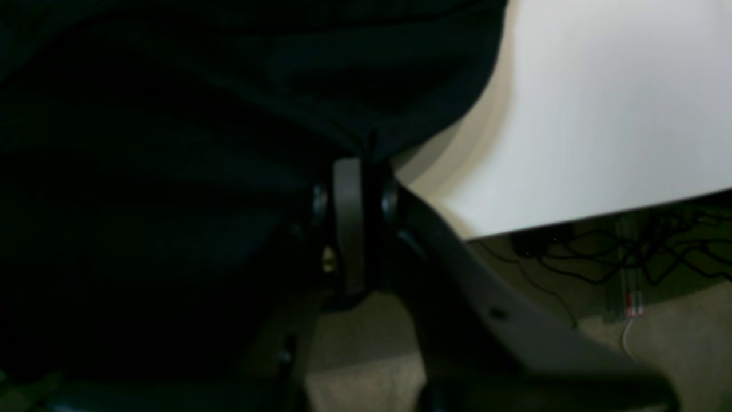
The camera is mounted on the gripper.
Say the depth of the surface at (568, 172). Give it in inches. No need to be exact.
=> 5 in
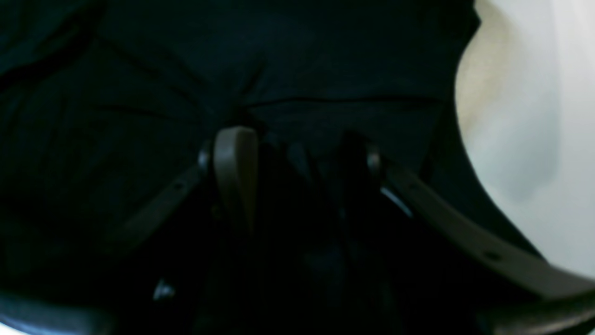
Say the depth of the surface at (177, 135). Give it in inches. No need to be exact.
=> 5 in
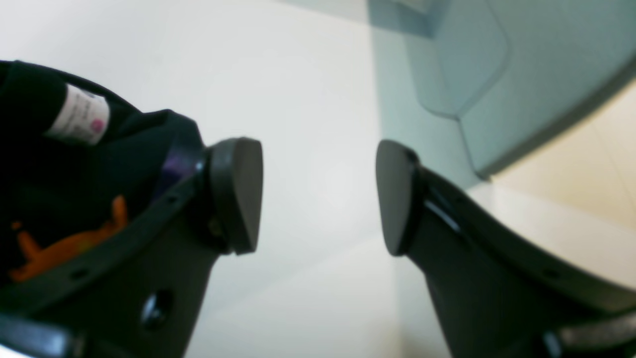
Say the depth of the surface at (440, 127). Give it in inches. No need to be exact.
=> 15 in
